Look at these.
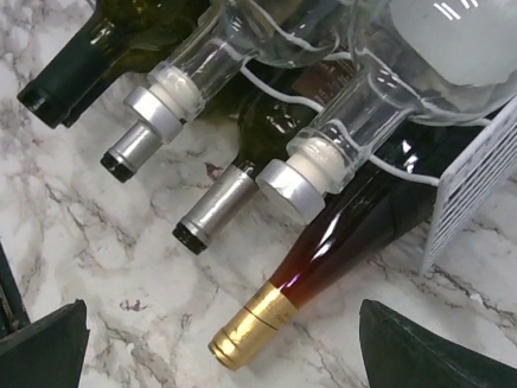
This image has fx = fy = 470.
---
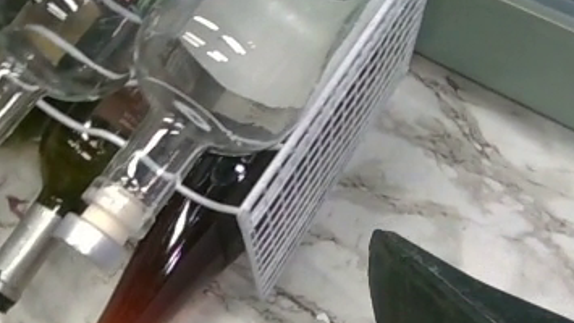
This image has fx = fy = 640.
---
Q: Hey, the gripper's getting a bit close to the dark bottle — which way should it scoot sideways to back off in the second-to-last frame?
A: right
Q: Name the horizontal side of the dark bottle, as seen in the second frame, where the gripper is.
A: right
